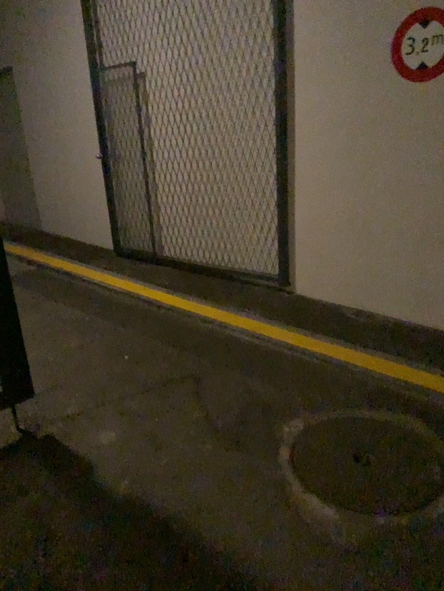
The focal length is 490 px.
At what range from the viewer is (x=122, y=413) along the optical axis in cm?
262

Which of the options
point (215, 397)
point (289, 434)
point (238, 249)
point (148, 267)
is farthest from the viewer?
point (148, 267)

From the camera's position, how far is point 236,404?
8.71 feet

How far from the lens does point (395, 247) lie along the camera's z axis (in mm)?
3295

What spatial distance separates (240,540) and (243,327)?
72.5 inches

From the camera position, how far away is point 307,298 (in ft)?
12.8

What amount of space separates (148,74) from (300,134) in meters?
1.81

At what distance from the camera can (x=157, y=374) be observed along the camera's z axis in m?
3.01

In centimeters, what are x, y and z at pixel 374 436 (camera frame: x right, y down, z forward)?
(73, 71, 232)

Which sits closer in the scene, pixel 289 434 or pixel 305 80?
pixel 289 434

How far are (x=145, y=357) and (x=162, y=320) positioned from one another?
1.93ft

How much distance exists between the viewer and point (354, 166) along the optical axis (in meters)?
3.34

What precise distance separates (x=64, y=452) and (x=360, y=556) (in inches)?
55.1

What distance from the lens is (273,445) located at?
2295 millimetres

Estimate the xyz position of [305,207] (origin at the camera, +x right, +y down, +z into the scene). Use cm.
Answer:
(65, -62, 372)

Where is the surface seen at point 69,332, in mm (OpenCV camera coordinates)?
(-1152, 331, 3688)

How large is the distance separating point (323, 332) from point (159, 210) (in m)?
2.34

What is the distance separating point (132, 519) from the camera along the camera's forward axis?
75.3 inches

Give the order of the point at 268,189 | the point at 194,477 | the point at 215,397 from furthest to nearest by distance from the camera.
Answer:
the point at 268,189, the point at 215,397, the point at 194,477

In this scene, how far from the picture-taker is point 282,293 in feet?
13.1

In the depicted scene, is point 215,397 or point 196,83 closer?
point 215,397

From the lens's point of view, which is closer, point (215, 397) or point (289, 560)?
point (289, 560)

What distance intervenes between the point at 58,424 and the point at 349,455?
4.86 feet
